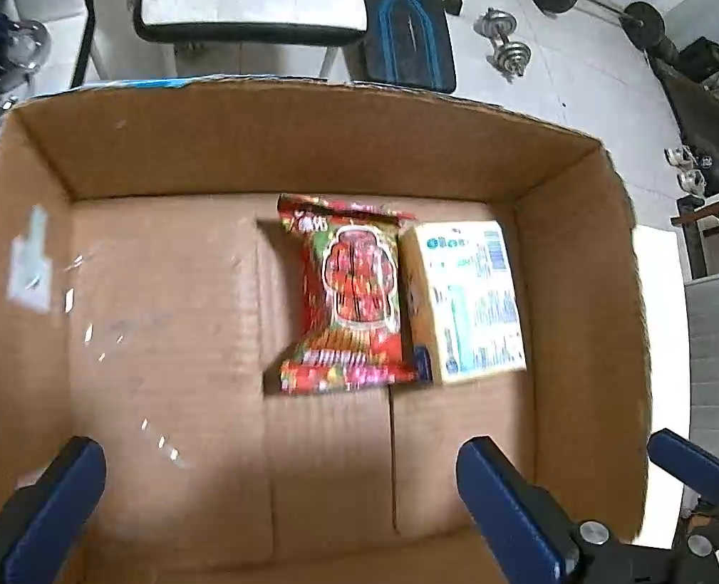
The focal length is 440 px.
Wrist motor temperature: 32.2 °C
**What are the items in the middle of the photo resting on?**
They are on the bottom of an open cardboard box.

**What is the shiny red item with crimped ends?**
A snack packet

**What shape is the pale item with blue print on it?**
A rectangular block

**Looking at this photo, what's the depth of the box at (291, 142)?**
~22.0 cm

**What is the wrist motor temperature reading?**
32.2 °C

